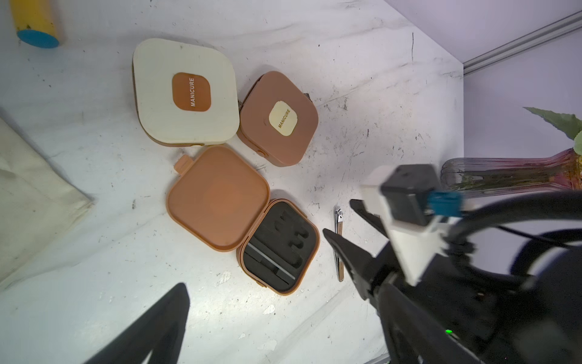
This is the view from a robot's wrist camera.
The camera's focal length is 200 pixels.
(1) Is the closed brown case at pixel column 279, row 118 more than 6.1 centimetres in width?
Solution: yes
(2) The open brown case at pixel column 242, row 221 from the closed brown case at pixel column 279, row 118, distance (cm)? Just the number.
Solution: 14.2
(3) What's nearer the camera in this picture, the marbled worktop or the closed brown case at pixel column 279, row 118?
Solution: marbled worktop
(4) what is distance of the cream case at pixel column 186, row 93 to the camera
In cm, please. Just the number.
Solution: 23.1
